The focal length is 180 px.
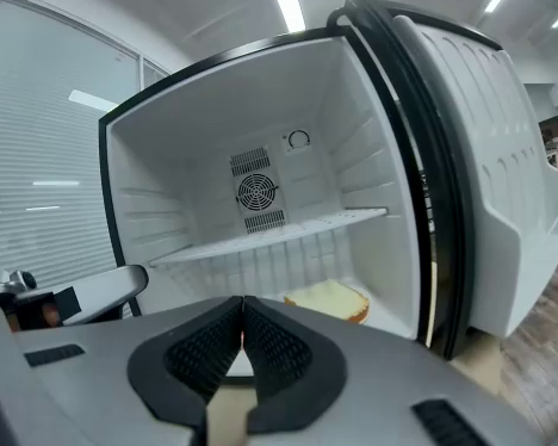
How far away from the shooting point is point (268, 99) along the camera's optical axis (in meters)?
0.272

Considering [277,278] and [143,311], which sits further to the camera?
[277,278]

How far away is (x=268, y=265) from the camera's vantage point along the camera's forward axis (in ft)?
1.354

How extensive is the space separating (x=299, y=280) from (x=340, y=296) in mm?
126

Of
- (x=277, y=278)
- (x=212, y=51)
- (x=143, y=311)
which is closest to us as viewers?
(x=143, y=311)

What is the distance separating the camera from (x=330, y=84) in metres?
0.242

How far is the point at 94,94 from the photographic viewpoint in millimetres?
521

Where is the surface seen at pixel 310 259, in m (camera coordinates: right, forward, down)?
(0.072, 0.409, 0.082)

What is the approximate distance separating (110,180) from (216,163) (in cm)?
23.9

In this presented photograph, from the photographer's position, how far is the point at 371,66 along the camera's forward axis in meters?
0.169

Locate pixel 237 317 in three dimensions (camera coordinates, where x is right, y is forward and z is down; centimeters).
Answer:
(-2.3, 10.0, 5.7)

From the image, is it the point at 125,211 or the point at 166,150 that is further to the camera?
the point at 166,150

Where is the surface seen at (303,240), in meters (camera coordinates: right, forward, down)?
(0.055, 0.407, 0.039)

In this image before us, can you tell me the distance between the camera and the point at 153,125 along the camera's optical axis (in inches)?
8.97

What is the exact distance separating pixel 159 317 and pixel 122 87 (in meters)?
1.432

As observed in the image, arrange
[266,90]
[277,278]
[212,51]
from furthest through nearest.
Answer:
[212,51]
[277,278]
[266,90]

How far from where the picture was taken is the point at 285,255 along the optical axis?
1.346 feet

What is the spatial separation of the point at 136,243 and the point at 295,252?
1.032 feet

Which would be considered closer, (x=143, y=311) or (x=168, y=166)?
(x=143, y=311)

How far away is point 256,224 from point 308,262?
14.5 centimetres

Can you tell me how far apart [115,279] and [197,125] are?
11.46 inches

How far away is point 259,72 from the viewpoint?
202 millimetres

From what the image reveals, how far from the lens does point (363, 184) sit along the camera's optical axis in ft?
0.893
